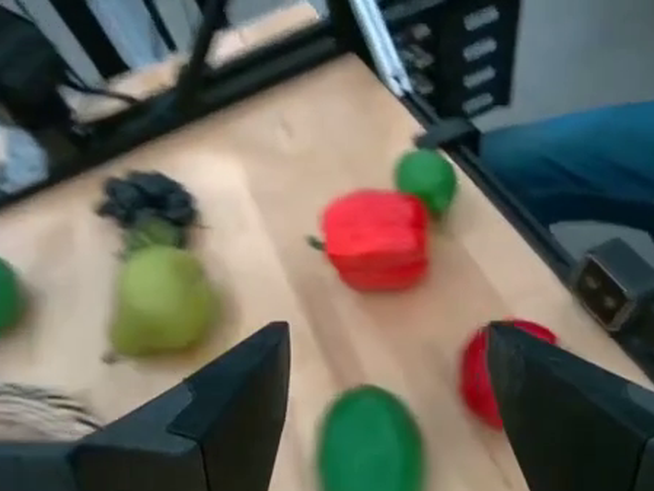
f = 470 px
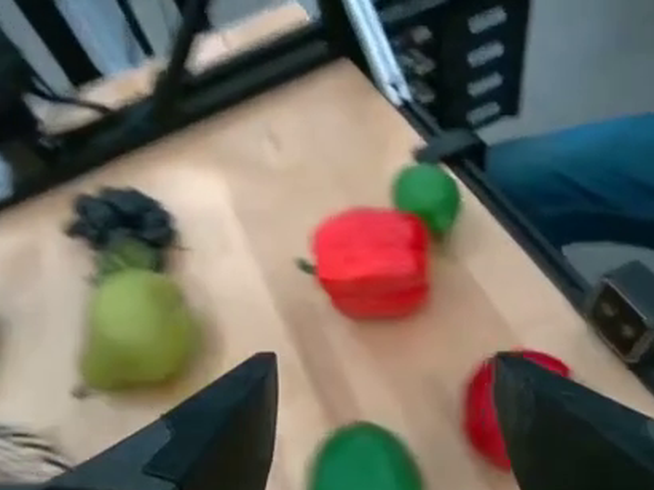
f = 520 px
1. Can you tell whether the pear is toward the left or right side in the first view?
left
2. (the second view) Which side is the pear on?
left
